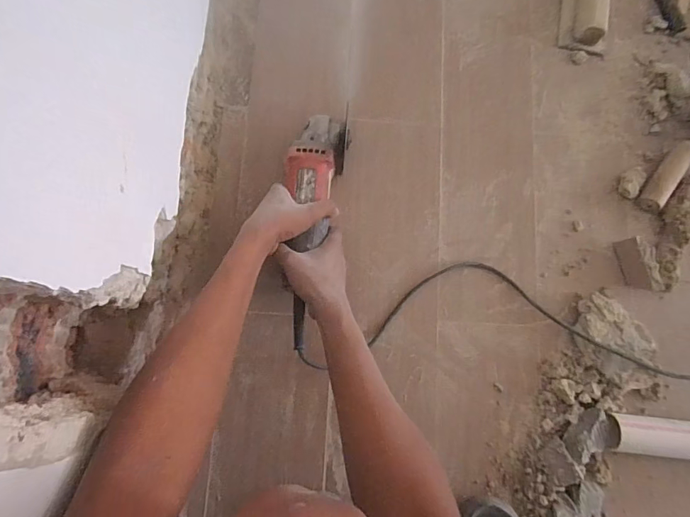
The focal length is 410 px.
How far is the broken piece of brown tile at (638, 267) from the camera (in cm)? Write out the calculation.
Edge pixels: (631, 237), (644, 290)
Actual size: about 8.0 cm
Size in pixels = sqrt((644 - 631)^2 + (290 - 237)^2) = 55 px
Depth = focal length * actual size / size in pixels = 410 * 8.0 / 55 = 59.6 cm
